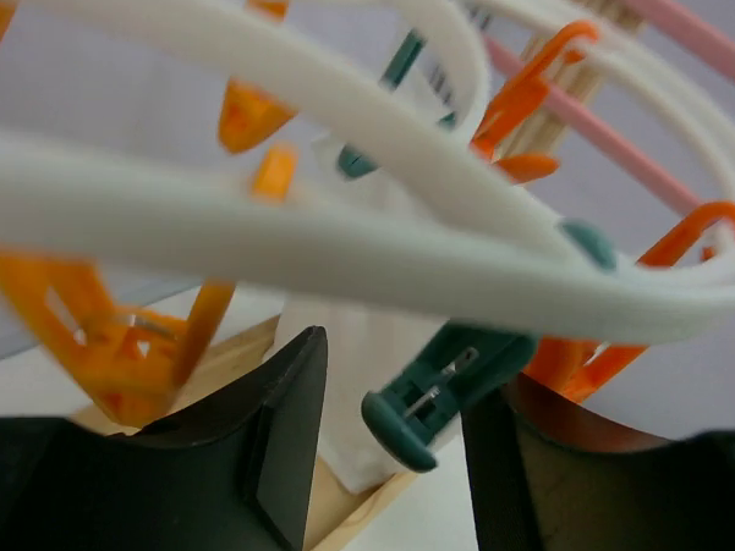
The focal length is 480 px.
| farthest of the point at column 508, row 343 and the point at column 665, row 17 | The point at column 665, row 17. |
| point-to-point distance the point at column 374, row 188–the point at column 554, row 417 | 11.4 inches. |
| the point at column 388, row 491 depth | 18.5 inches. |
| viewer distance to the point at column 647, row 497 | 1.7 inches. |
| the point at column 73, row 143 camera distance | 16.1 inches. |
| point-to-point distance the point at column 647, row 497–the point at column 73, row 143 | 18.7 inches. |
